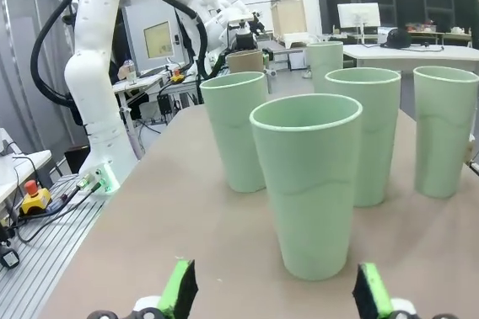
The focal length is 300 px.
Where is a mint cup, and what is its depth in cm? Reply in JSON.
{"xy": [307, 135], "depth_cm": 19.6}
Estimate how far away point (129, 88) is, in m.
2.27
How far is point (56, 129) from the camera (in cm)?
380.0
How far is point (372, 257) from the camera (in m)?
0.30
